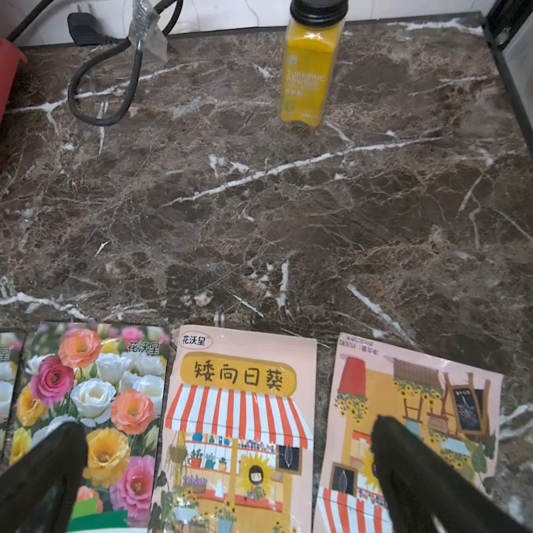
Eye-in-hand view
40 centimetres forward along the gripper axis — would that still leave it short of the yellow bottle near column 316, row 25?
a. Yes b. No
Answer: b.
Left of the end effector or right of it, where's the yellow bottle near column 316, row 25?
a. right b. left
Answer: a.
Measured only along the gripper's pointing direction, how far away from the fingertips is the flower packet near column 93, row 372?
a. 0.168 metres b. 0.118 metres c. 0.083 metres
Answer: b.
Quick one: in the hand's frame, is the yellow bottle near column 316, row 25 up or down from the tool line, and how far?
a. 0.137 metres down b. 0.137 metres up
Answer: b.
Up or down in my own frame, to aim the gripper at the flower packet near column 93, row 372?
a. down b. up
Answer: a.
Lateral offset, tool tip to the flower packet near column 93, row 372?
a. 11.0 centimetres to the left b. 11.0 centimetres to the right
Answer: a.
